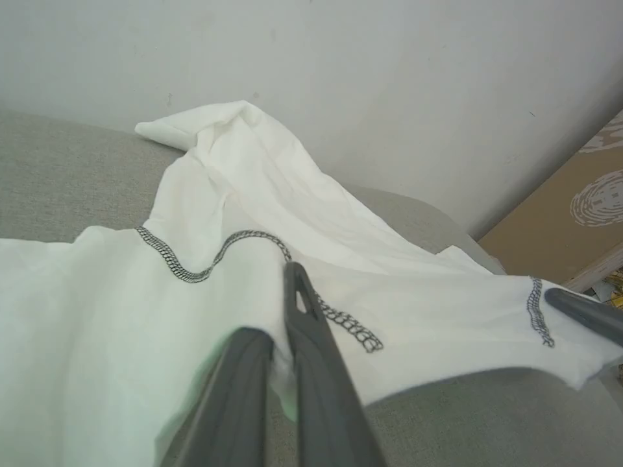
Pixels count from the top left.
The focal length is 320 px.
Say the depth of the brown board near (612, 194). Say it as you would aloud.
seventy-one centimetres
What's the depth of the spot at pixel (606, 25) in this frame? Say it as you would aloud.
sixty-six centimetres
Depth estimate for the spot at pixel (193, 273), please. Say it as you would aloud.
twenty-three centimetres
